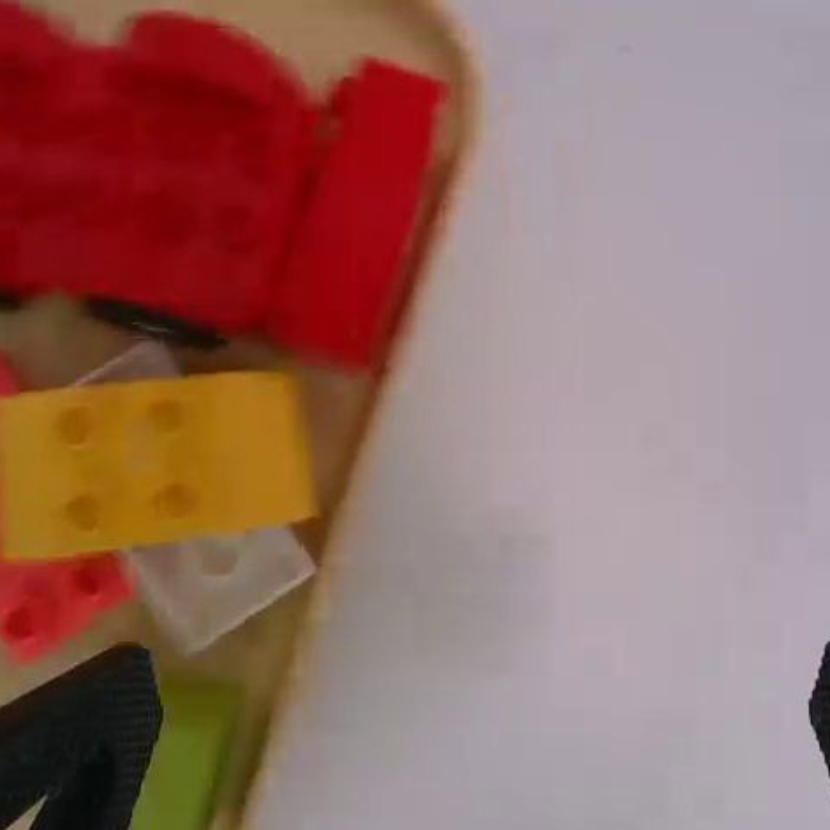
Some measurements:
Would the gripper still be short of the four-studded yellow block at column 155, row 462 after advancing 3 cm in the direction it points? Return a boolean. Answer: True
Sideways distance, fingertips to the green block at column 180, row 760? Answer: 6.1 cm left
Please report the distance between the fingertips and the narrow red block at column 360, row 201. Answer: 9.9 cm
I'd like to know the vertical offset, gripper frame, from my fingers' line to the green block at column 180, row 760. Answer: 4.5 cm down
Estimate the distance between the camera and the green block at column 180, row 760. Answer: 13.5 cm
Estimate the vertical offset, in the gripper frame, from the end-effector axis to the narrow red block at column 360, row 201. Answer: 5.2 cm up
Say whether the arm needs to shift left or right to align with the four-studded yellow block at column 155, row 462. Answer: Left
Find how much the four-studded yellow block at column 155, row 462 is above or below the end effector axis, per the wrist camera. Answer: 0.9 cm up
